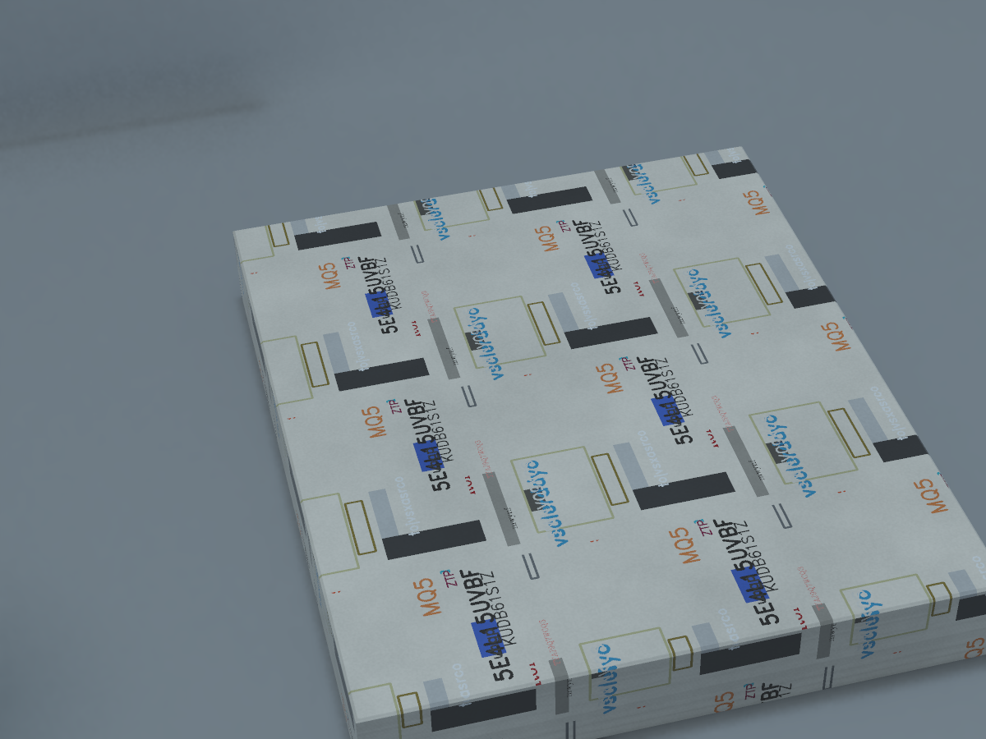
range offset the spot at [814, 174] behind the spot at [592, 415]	14.2 cm
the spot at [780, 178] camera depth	75.1 cm
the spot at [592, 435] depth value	60.3 cm
